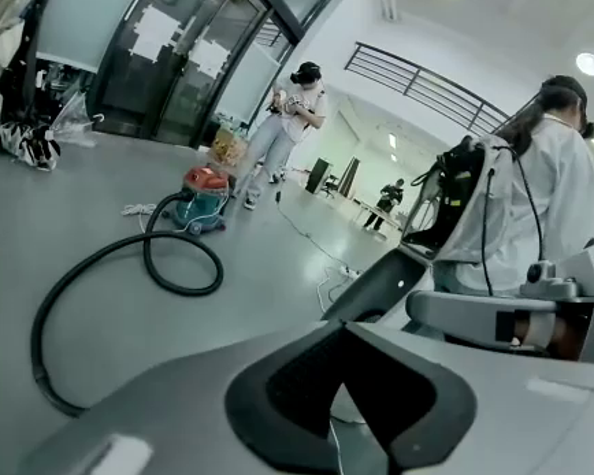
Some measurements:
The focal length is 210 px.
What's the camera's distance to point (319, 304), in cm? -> About 142.2 cm from the camera.
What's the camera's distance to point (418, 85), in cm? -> About 310.6 cm from the camera.
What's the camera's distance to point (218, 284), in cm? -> About 112.3 cm from the camera.
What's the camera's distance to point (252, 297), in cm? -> About 120.3 cm from the camera.
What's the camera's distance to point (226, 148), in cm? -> About 307.4 cm from the camera.
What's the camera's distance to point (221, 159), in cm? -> About 313.3 cm from the camera.
